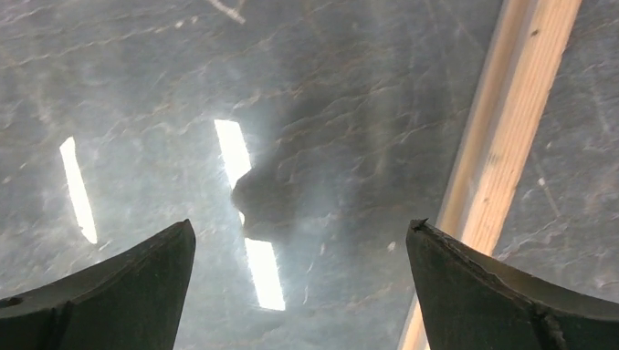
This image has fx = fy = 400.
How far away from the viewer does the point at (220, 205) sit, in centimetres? approx. 18.6 cm
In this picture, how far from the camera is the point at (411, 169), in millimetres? approx. 179 mm
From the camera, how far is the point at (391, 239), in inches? approx. 7.3 in
